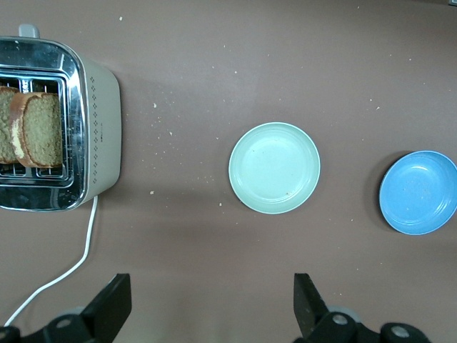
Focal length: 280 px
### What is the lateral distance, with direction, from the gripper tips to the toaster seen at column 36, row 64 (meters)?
Left by 0.258 m.

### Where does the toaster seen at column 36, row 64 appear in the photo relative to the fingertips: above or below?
Above.

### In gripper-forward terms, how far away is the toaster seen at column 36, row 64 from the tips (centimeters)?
About 23.0 cm.

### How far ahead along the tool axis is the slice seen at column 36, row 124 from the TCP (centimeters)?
About 21.4 cm.

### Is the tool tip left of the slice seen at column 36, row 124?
No.

